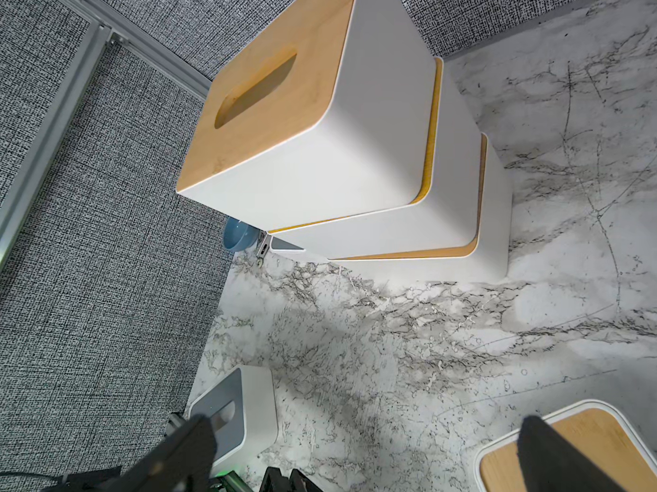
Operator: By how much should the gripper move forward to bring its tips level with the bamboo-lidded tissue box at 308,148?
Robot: Approx. 12.7cm.
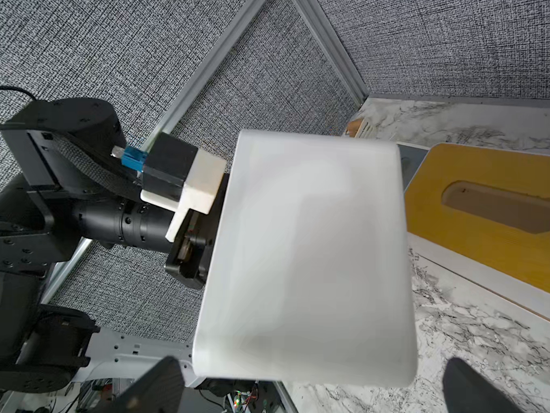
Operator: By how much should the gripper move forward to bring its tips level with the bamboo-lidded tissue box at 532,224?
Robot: Approx. 17.3cm.
